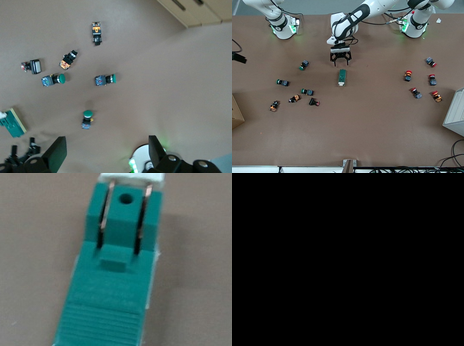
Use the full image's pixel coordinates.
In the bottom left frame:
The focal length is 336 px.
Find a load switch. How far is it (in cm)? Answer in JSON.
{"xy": [111, 294], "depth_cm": 18.0}
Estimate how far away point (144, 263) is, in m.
0.190
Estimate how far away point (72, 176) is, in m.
0.270
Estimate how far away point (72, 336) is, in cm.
16.9
